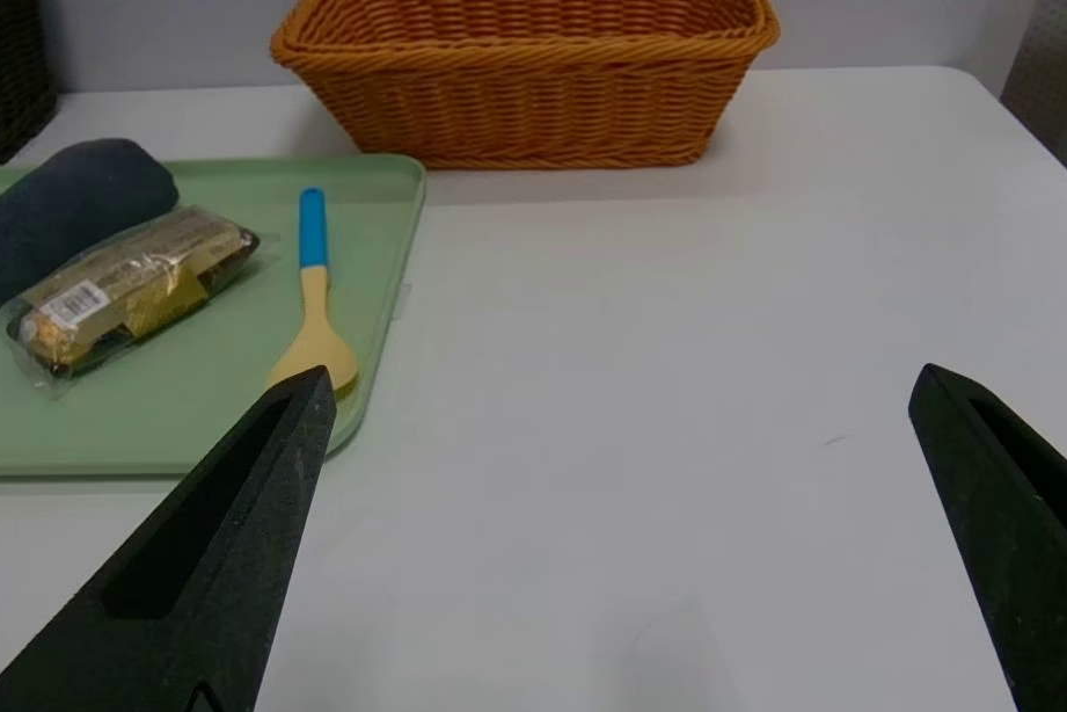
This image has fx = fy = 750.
If a scanner swept across the photo starting from its right edge, which would it reach first, the blue handle or the food packet near (x=150, y=274)? Answer: The blue handle.
Would a gripper nudging the blue handle straight to the image's closest side edge push it right or left? Answer: Left.
